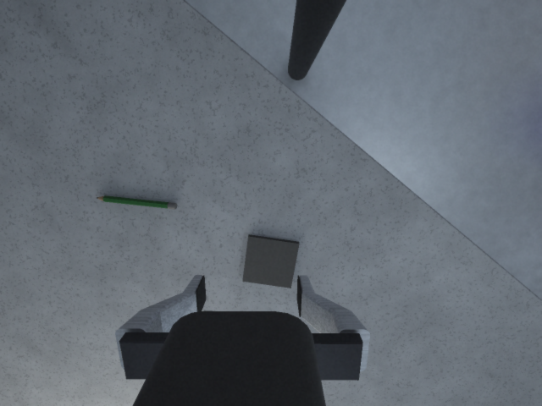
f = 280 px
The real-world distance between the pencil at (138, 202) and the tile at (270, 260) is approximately 21.6 cm.
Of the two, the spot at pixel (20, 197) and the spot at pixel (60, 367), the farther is the spot at pixel (60, 367).
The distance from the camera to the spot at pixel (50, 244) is 44.2 cm.
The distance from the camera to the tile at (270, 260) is 42.9 cm.
